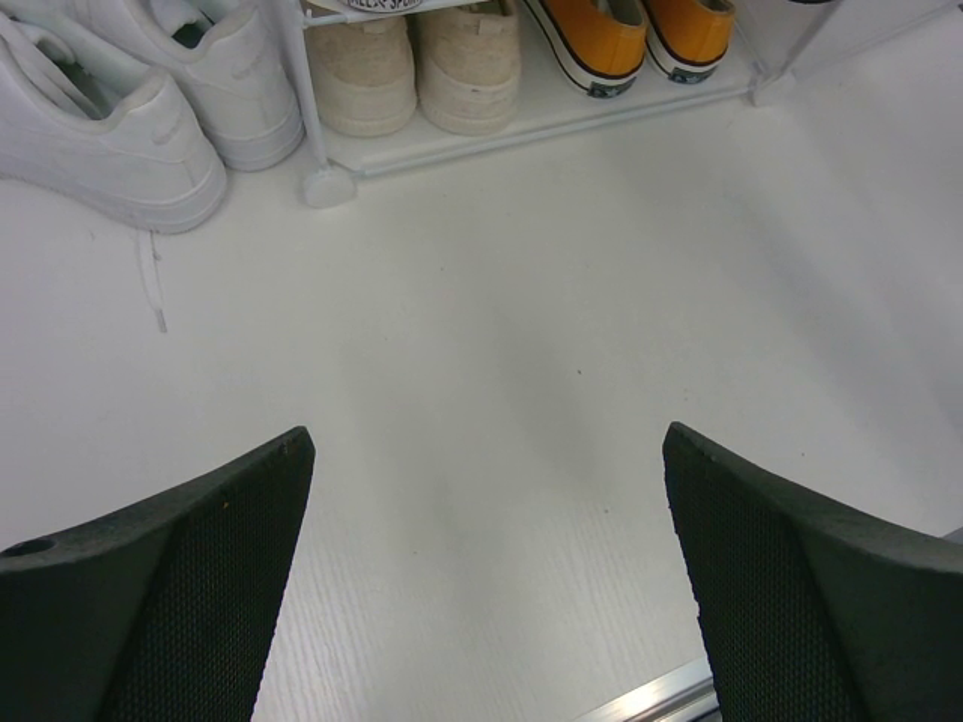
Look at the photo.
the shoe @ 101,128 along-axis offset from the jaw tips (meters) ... 0.24
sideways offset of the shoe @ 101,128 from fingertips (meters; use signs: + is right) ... -0.22
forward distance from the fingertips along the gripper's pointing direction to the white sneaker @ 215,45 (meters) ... 0.29
